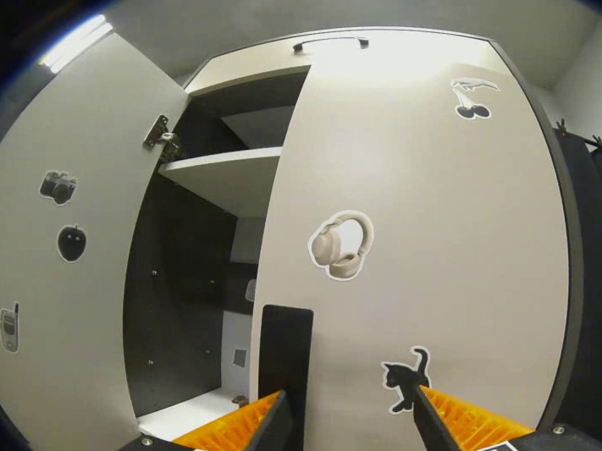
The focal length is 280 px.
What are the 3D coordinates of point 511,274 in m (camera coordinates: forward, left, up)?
(0.133, -0.136, -0.032)

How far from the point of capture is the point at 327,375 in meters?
0.149

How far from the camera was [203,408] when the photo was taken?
36.8 centimetres

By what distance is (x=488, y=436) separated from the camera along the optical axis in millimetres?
53

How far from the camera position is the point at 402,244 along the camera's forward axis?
167 millimetres

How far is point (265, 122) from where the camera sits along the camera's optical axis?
1.550 ft

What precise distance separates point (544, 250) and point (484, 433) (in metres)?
0.145

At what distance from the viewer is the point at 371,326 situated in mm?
153

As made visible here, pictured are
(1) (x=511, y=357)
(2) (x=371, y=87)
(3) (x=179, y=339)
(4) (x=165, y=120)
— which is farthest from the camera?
(3) (x=179, y=339)

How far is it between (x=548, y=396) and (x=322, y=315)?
0.182 meters

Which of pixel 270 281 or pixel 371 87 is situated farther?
pixel 371 87

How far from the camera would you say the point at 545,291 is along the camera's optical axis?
11.8cm

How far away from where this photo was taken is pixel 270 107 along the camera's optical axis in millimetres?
423

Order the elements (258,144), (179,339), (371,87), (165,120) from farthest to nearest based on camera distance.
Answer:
(258,144)
(179,339)
(165,120)
(371,87)

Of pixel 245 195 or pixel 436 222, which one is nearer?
pixel 436 222

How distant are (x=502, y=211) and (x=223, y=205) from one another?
1.531 feet

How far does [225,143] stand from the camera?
50.5 cm

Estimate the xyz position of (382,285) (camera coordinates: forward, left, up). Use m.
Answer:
(0.161, -0.051, -0.043)

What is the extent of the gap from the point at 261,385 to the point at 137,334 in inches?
11.74

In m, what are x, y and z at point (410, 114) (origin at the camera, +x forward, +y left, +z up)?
(0.206, -0.090, 0.115)

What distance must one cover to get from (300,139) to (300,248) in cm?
11.3

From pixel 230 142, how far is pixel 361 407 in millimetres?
539

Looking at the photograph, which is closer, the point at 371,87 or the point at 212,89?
the point at 371,87
